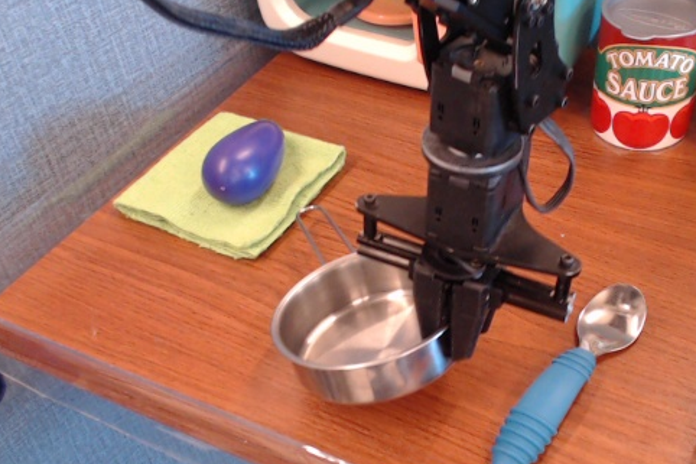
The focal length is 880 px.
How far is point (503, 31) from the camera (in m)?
0.292
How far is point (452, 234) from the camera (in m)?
0.364
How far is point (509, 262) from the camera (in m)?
0.363
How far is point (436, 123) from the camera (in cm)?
33.7
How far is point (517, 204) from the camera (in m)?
0.388
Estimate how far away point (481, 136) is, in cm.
32.8
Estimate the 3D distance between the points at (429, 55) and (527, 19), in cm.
5.0
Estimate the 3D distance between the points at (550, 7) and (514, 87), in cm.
2.9
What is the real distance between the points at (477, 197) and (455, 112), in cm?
3.6
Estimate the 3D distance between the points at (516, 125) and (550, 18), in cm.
4.1
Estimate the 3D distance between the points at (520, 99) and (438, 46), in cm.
4.2
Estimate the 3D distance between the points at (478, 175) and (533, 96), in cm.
3.6
